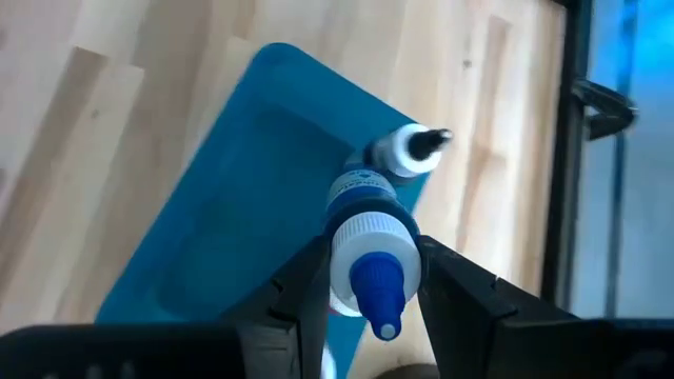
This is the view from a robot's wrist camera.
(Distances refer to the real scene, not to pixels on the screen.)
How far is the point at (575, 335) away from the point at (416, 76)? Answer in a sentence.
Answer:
The point at (575, 335) and the point at (416, 76) sit about 11.2 in from each other.
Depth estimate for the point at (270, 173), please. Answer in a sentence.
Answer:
The image puts the point at (270, 173) at a depth of 9.8 in.
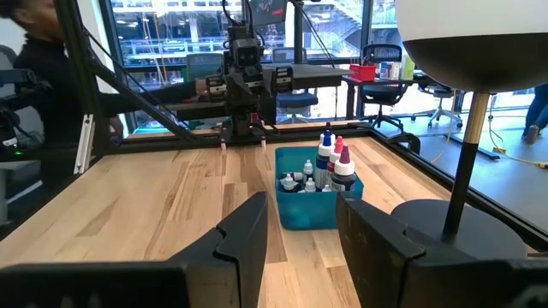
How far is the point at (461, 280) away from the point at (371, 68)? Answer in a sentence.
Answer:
The point at (461, 280) and the point at (371, 68) sit about 96.0 in from each other.
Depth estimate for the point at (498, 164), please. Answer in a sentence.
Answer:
The image puts the point at (498, 164) at a depth of 99.4 in.
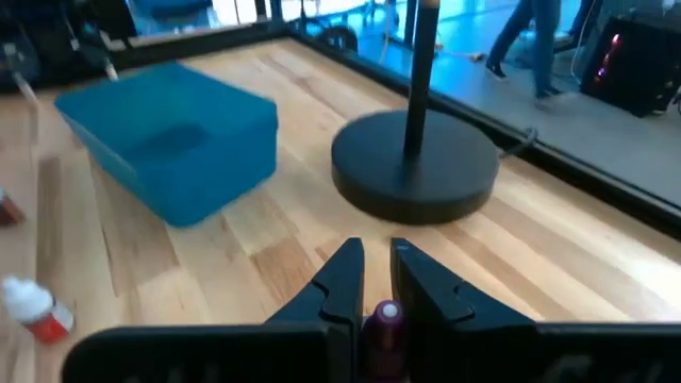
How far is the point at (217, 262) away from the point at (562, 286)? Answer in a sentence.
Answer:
The point at (217, 262) and the point at (562, 286) sit about 9.6 in from each other.
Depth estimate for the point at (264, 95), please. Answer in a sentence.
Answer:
The image puts the point at (264, 95) at a depth of 18.6 in.
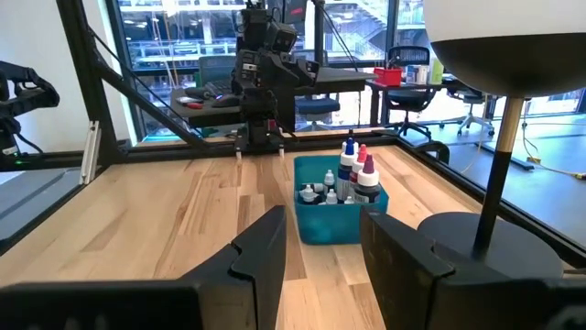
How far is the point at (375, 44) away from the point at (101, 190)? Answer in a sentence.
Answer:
The point at (375, 44) and the point at (101, 190) sit about 134.6 in from each other.
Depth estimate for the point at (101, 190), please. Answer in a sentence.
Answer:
The image puts the point at (101, 190) at a depth of 22.8 in.
